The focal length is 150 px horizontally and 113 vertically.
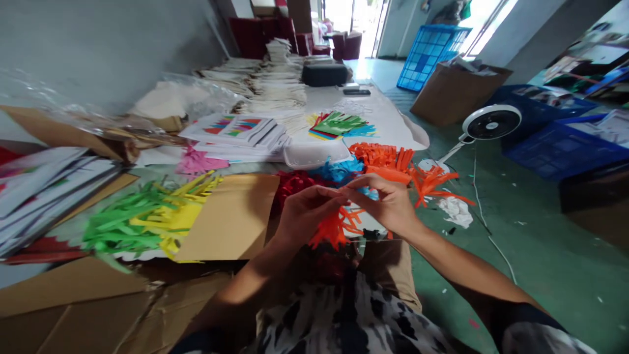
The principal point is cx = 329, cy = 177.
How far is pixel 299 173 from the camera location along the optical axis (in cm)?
46.2

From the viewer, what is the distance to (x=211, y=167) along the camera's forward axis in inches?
19.92

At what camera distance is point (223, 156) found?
1.670 feet

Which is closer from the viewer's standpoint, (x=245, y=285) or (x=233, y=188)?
(x=245, y=285)

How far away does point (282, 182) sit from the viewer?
0.437 metres

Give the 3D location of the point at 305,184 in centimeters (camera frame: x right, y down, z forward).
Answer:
(-6.4, 2.3, 40.4)

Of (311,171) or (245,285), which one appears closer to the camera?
(245,285)

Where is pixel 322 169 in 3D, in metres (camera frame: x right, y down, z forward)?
(-0.023, -0.034, 0.458)

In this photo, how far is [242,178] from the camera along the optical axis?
0.446 m

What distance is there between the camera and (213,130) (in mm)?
451

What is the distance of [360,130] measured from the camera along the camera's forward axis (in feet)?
2.133

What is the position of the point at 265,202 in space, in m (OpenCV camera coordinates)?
(-0.163, 0.082, 0.386)

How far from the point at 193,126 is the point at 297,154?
0.341 m

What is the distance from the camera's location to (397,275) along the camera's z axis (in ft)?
1.552

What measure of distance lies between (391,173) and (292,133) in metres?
0.431

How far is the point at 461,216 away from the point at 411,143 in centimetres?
37.8

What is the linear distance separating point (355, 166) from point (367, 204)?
27.0 centimetres

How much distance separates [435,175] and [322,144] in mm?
366

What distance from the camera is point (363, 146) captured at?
0.569m

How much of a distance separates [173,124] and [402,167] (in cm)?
90.8
